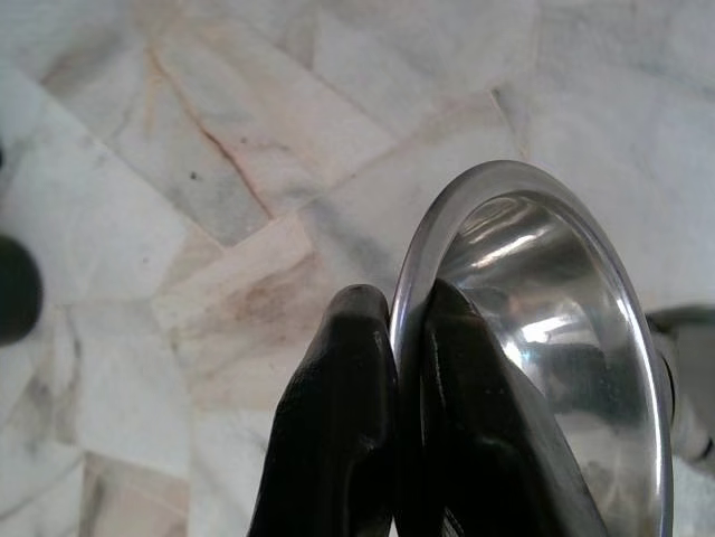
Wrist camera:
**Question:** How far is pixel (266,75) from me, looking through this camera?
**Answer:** 78.7 cm

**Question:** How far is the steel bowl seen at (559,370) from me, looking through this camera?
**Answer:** 15.6 cm

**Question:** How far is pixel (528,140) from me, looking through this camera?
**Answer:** 65.7 cm

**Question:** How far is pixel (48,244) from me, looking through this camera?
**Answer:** 91.5 cm

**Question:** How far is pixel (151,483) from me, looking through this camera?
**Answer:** 87.4 cm

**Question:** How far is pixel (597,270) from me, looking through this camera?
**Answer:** 15.0 cm

